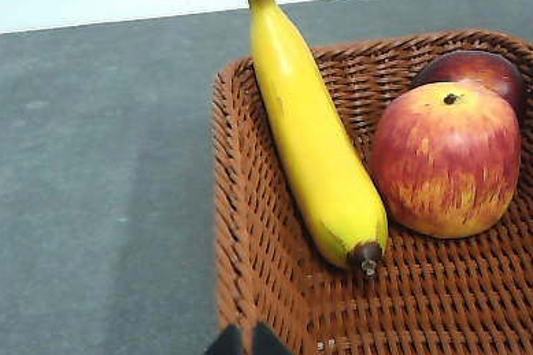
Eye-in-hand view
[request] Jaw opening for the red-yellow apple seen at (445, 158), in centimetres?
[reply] About 6.8 cm.
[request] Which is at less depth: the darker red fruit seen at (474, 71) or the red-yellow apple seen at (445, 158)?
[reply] The red-yellow apple.
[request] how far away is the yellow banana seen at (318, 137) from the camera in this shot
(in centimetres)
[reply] About 32.1 cm.
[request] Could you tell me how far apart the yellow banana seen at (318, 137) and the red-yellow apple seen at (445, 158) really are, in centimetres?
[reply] About 6.8 cm.
